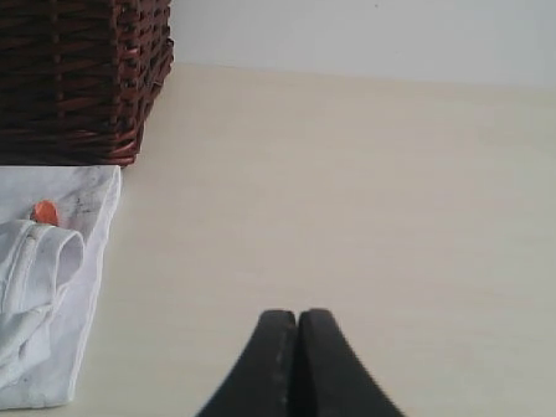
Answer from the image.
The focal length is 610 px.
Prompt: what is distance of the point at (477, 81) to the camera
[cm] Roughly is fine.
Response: 66 cm

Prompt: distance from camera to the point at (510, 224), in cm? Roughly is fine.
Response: 46 cm

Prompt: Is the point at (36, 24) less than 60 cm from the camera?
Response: yes

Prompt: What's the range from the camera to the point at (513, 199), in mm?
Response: 486 mm

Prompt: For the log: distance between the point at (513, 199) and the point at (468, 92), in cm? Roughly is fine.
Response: 20 cm

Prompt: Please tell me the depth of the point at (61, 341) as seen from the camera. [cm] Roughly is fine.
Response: 34 cm

